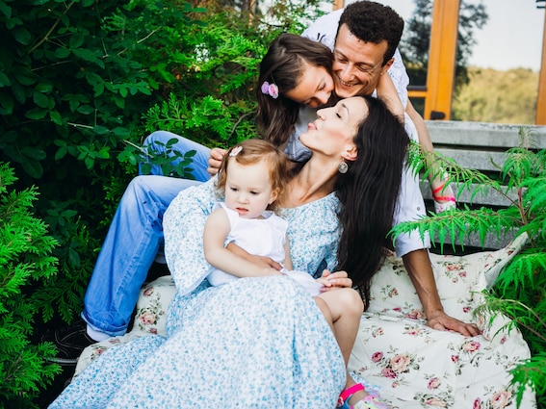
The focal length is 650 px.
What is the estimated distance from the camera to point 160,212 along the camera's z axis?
2822 millimetres

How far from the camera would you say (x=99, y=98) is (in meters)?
2.72

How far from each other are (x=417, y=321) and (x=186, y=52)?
5.91 feet

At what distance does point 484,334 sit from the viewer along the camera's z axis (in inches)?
99.4

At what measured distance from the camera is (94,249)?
2950 mm

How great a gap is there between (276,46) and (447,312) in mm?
1453

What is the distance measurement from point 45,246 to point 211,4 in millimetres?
1966

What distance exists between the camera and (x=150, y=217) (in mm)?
2801

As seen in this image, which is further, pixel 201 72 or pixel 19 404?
pixel 201 72

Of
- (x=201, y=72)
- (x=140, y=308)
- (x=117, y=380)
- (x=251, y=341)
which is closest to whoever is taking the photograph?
(x=251, y=341)

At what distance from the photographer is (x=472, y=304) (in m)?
2.80

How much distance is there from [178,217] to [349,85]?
1.02 metres

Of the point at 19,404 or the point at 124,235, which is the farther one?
the point at 124,235

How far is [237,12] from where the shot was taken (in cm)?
391

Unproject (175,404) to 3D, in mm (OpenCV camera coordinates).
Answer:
(-307, 633, 2065)

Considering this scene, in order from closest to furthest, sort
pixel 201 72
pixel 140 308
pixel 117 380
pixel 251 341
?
pixel 251 341 < pixel 117 380 < pixel 140 308 < pixel 201 72

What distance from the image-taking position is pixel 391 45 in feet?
9.90

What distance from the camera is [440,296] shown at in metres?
2.93

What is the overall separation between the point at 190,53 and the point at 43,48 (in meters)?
1.00

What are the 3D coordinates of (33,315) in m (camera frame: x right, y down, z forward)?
(-0.99, 0.46, 2.69)

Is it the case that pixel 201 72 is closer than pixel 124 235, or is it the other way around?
pixel 124 235

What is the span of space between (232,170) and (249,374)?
794mm

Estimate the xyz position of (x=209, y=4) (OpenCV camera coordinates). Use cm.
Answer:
(-36, -115, 374)
